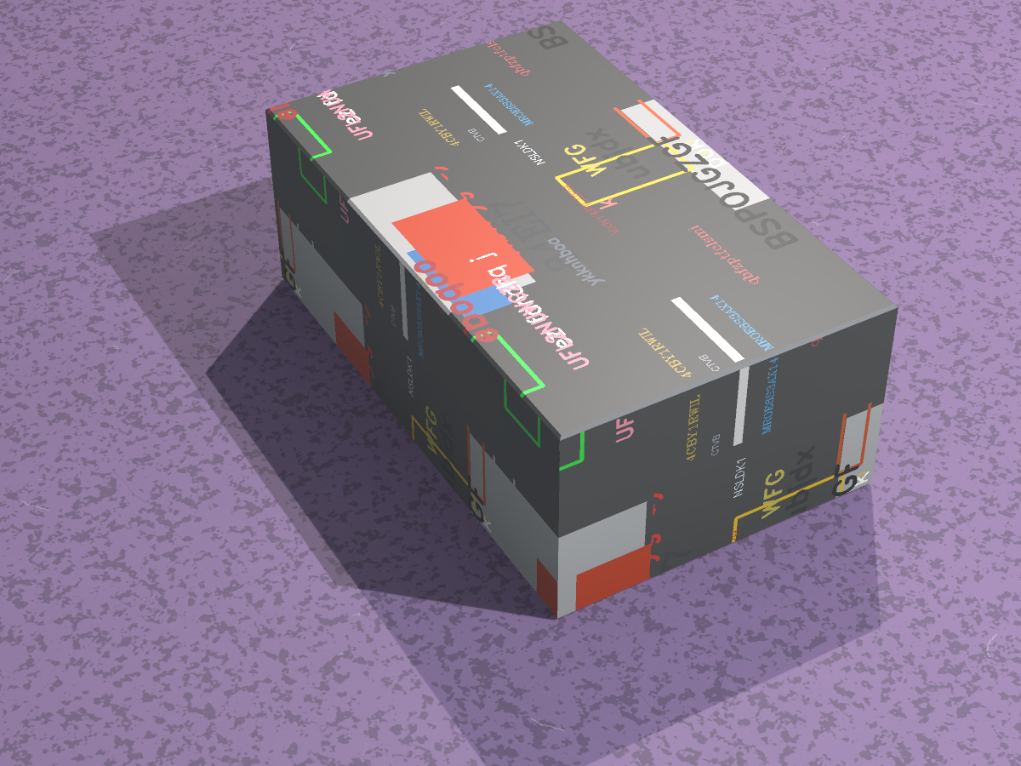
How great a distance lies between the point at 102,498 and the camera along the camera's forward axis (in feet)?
1.789

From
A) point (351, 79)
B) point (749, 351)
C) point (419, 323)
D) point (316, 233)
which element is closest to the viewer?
point (749, 351)

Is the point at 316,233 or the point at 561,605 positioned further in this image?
the point at 316,233

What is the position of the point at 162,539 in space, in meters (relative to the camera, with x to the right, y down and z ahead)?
(-0.093, 0.042, 0.533)

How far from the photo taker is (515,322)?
19.77 inches

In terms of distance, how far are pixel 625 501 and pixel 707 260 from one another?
71mm

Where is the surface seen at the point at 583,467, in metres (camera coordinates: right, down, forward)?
(0.018, 0.020, 0.480)

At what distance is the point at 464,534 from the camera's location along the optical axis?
0.534 m

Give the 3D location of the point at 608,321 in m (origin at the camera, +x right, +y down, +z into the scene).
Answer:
(0.025, -0.016, 0.503)

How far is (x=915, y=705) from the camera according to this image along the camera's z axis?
48.8cm

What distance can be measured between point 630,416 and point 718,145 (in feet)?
0.724

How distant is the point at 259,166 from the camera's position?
66.8 centimetres

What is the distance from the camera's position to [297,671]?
0.497 metres

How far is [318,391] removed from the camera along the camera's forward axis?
1.900 ft

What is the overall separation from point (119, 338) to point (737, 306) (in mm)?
198

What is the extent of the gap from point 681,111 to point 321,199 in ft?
0.580

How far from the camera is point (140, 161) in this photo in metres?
0.670

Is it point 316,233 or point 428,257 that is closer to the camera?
point 428,257

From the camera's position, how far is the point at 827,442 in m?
0.526

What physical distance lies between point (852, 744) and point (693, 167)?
0.169 meters

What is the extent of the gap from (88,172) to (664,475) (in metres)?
0.263

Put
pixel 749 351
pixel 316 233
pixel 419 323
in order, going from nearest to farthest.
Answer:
pixel 749 351, pixel 419 323, pixel 316 233
